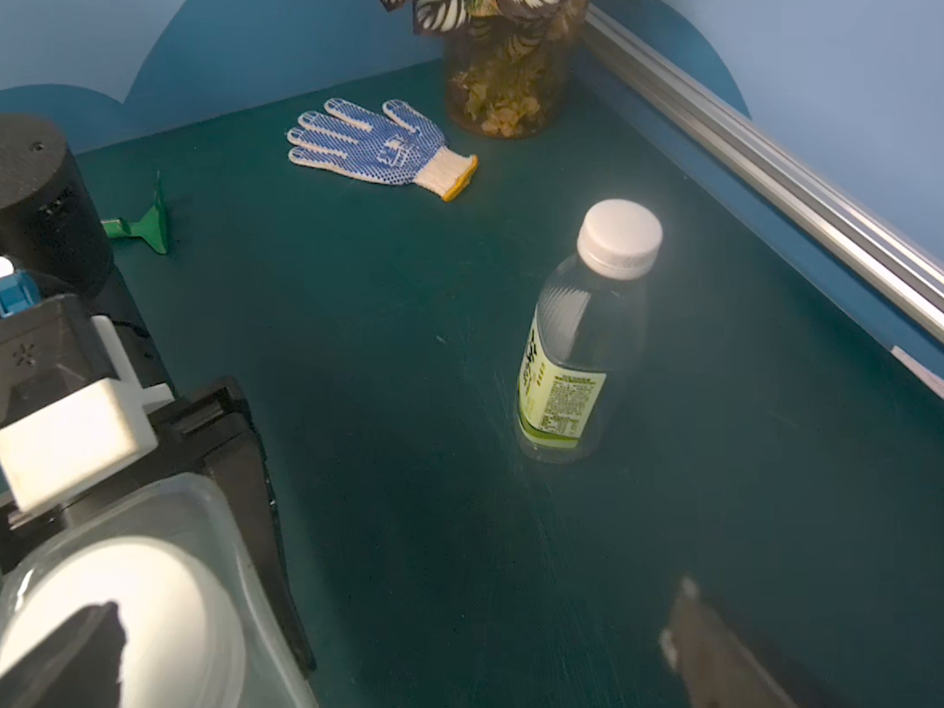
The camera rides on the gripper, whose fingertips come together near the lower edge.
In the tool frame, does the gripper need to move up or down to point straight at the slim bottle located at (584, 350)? down
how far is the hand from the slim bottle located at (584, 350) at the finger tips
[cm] about 27.4 centimeters
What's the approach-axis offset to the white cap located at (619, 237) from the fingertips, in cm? about 23.1 centimeters
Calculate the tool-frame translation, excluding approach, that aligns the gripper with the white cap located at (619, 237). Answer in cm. 11.3 centimeters to the right, 2.1 centimeters down
